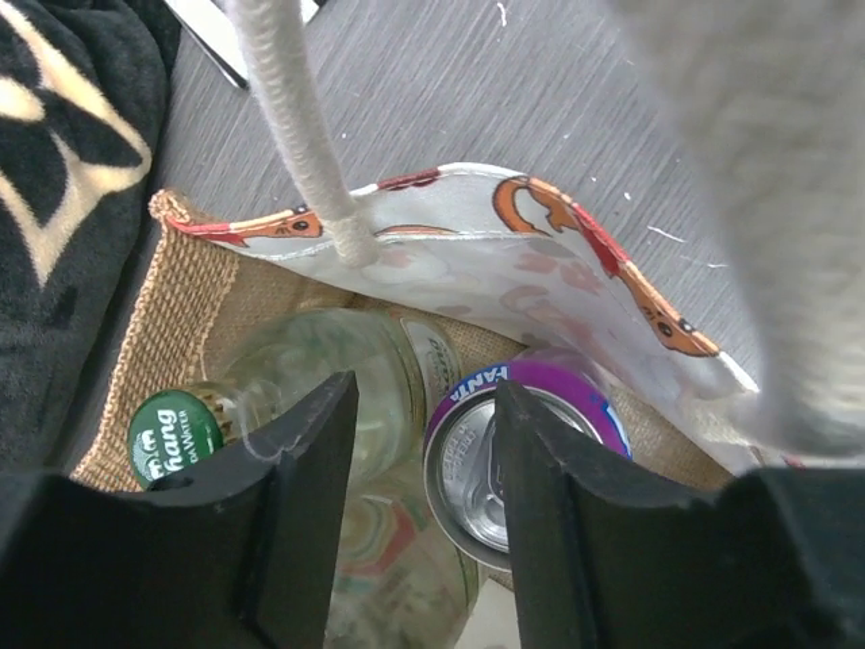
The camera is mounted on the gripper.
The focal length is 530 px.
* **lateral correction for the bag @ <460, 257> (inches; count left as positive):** -0.4
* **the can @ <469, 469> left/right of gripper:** right
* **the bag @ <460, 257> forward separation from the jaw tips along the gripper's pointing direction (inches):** 1.6
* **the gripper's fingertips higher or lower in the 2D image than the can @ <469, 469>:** higher
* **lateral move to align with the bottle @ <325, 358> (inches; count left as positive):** 1.1
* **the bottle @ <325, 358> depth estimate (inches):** 6.1
